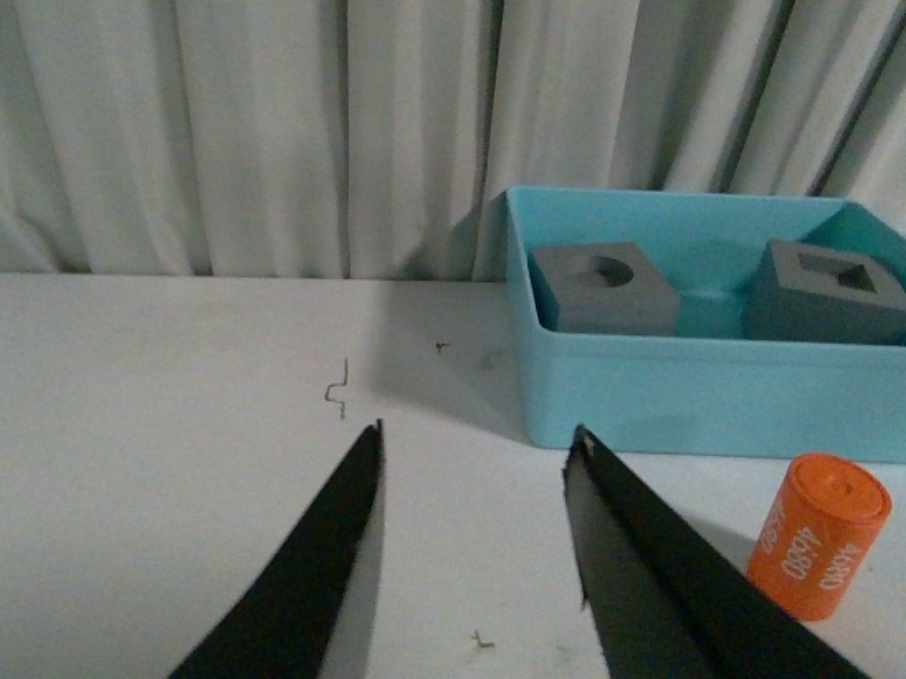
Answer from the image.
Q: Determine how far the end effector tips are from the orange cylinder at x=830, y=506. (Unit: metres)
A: 0.304 metres.
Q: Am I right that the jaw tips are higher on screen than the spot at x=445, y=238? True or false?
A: False.
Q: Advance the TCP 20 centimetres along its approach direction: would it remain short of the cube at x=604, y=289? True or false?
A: True.
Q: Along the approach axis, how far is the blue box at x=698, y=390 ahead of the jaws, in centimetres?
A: 25.4 centimetres.
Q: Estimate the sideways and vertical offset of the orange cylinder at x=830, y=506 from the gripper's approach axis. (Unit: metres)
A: 0.199 metres right, 0.179 metres down.
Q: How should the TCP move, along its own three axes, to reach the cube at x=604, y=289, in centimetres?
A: 13.9 centimetres right, 17.1 centimetres down, 34.2 centimetres forward.
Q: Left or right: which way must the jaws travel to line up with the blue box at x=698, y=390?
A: Right.
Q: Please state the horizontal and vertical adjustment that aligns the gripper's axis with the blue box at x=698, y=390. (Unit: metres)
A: 0.180 metres right, 0.195 metres down.
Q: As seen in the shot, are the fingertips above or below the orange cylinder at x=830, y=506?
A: Above.
